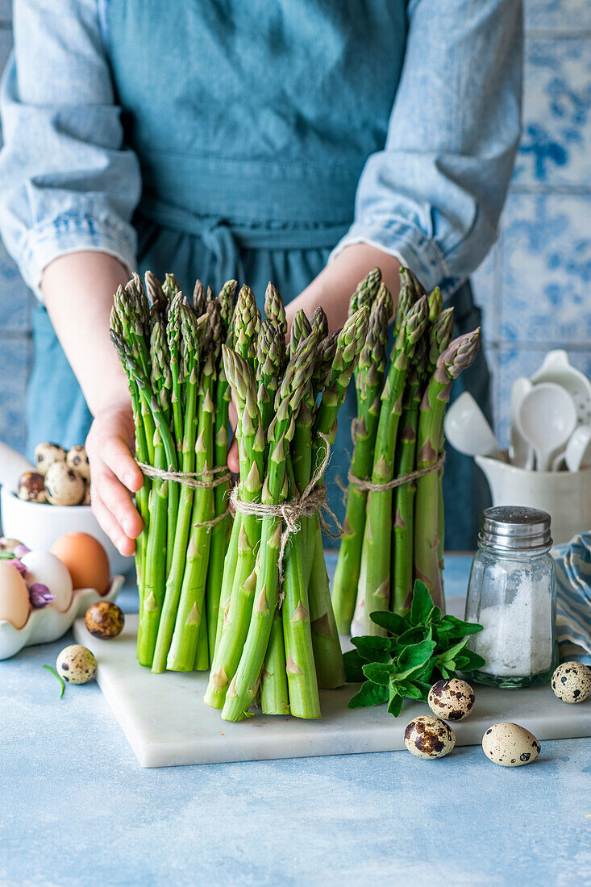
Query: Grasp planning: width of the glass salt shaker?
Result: 5.5 centimetres
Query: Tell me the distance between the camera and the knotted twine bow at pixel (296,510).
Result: 78.4 centimetres
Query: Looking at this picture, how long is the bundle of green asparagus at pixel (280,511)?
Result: 25.1 centimetres
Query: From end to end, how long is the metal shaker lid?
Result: 4.3 centimetres
